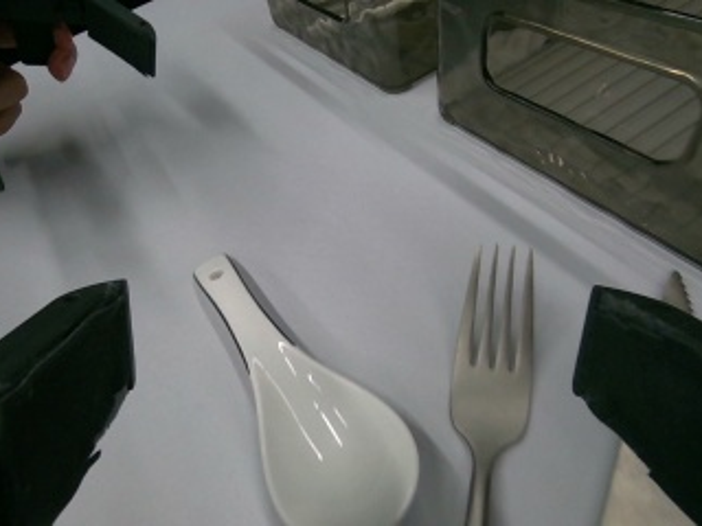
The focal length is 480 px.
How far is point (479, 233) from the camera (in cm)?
19.1
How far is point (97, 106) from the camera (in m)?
0.344
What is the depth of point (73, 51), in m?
0.241
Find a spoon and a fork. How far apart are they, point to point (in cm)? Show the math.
Spoon: pixel (338, 450), depth ≈ 14.0 cm
Fork: pixel (490, 389), depth ≈ 15.1 cm
Offset in the image plane ≈ 5.1 cm
Depth offset = 15.1 − 14.0 = 1.1 cm
Total distance = √(offset in the image plane² + depth offset²) = √(5.1² + 1.1²) = 5.2 cm
